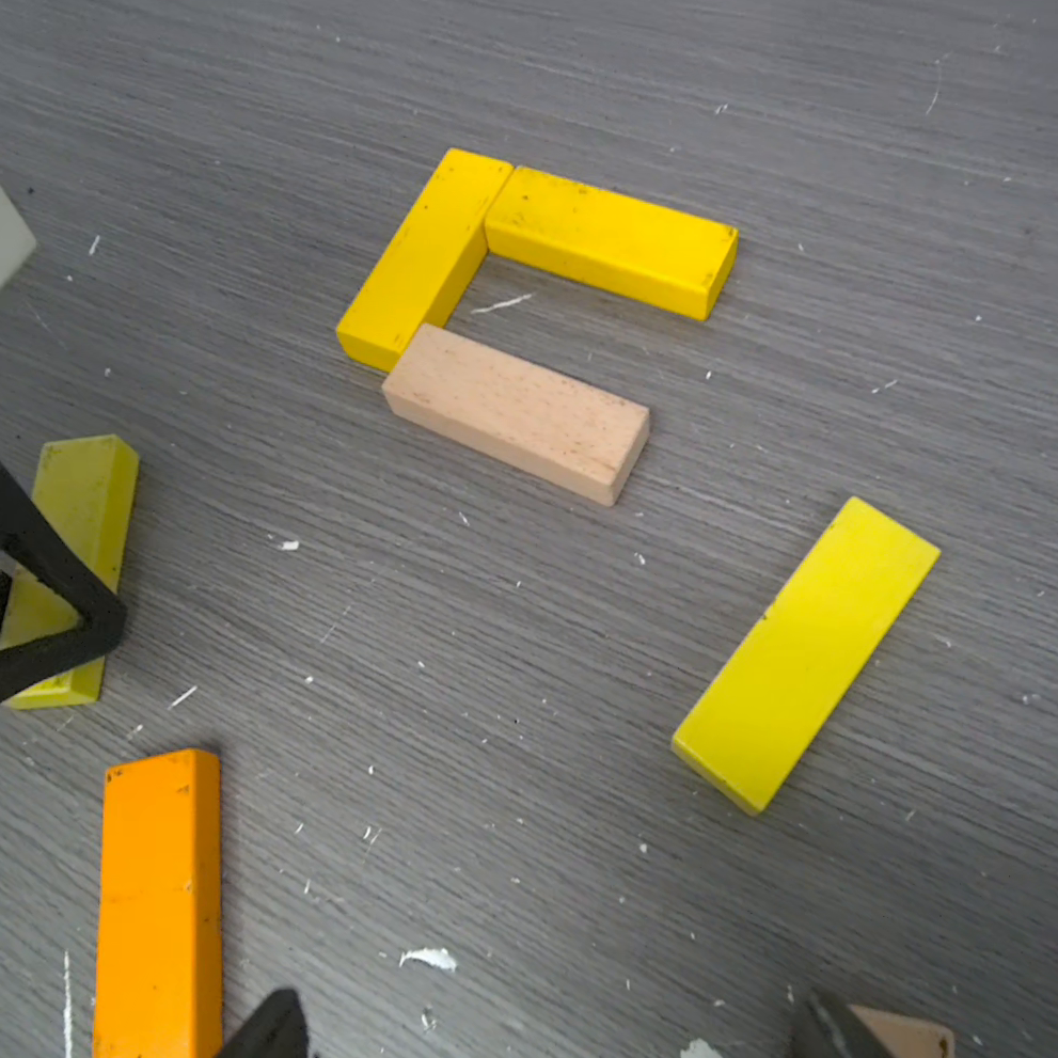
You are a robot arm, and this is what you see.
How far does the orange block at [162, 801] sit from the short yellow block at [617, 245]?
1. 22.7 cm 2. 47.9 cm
1
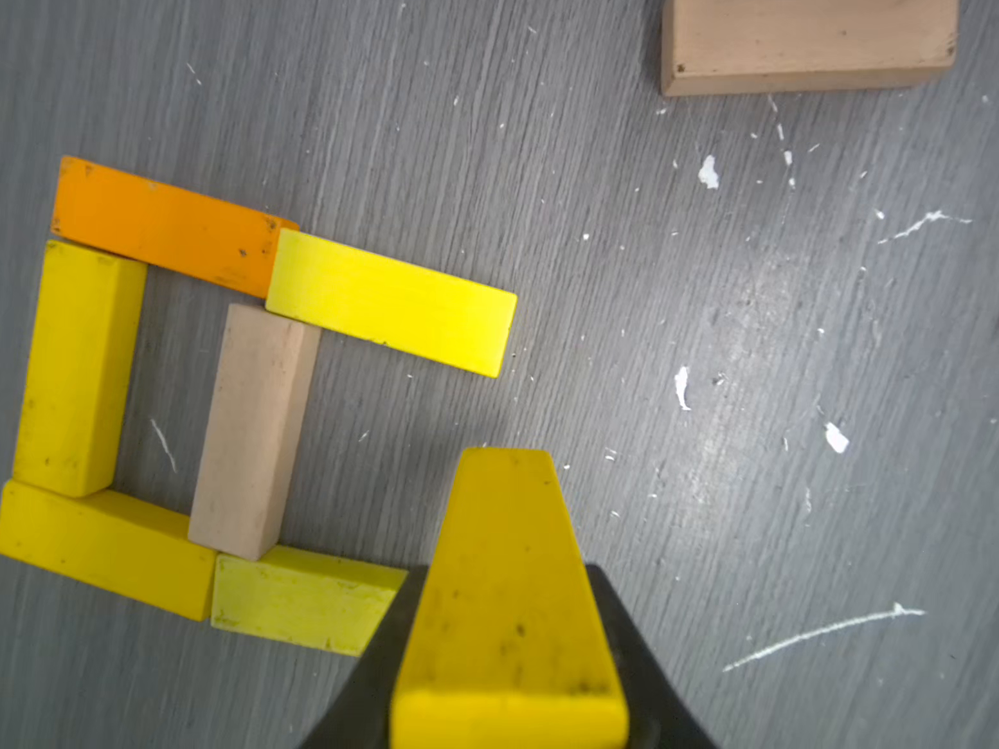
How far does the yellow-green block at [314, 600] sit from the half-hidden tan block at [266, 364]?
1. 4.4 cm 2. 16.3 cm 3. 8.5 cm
3
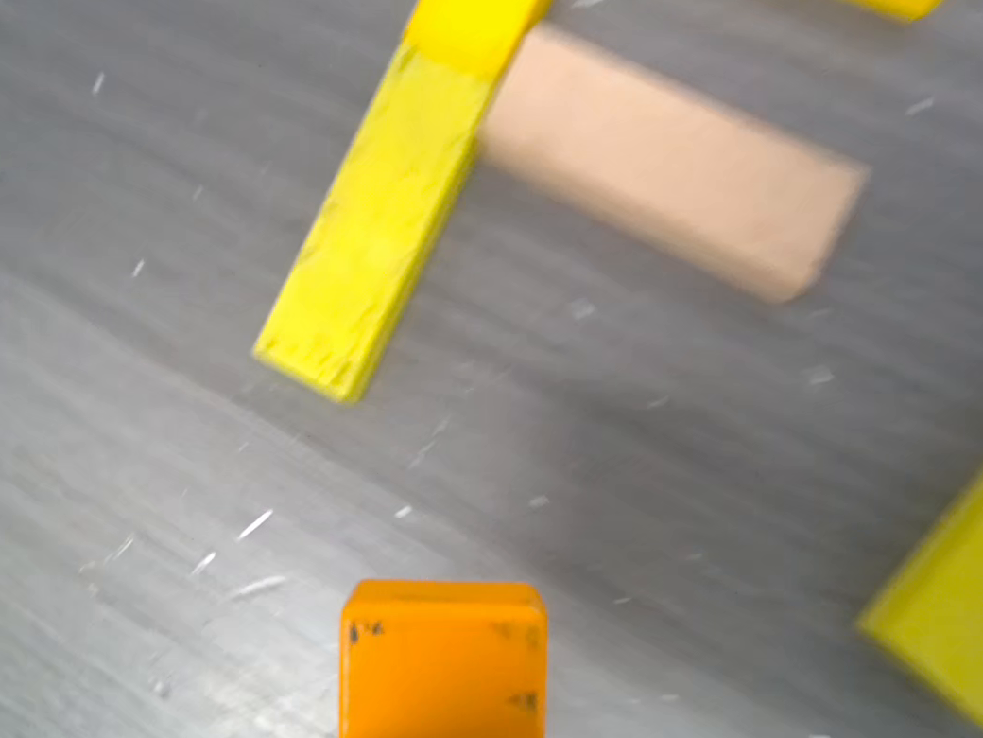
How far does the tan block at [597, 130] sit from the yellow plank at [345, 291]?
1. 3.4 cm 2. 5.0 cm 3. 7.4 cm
3
